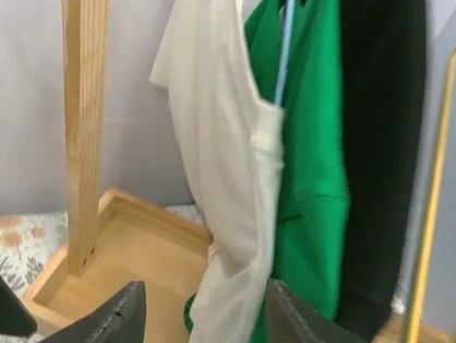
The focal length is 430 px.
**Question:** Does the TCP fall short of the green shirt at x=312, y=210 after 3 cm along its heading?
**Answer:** yes

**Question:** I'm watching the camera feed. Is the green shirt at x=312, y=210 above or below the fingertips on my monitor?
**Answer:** above

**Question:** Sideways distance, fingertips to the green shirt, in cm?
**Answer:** right: 4.7 cm

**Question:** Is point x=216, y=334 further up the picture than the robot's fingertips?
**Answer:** no

